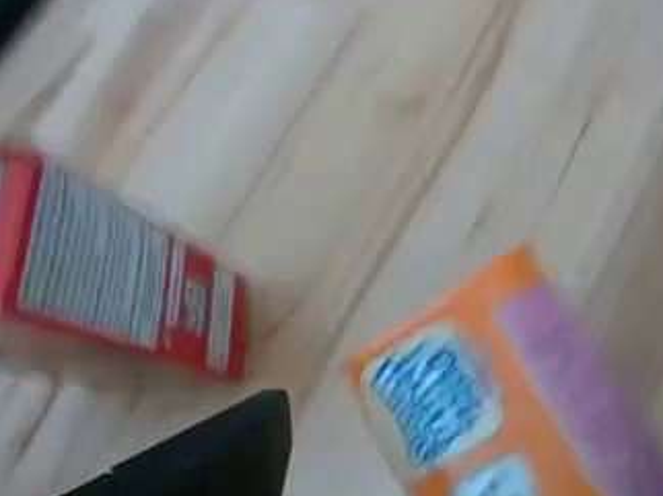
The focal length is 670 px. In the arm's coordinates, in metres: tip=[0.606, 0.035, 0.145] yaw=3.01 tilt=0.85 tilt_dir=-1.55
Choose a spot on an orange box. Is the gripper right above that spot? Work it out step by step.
Orange box: at (550, 482)
Going straight down, the gripper lands at: (494, 417)
Error right in the image ≈ 0.009 m
Error up in the image ≈ -0.011 m
Image right, in the arm's axes = (cos(yaw), sin(yaw)) = (cos(3.01), sin(3.01)) = (-0.991, 0.131)
Image up, in the arm's axes = (-sin(yaw), cos(yaw)) = (-0.131, -0.991)
Move = error right × image right + error up × image up = 0.009 × (-0.991, 0.131) + (-0.011) × (-0.131, -0.991) = (-0.007, 0.012) m
New position = tip + move = (0.606, 0.035) + (-0.007, 0.012) = (0.599, 0.047) m
Distance to move = √((-0.007)² + 0.012²) = 0.014 m
Lined up (within 0.02 m)? 0.014 < 0.02, so yes
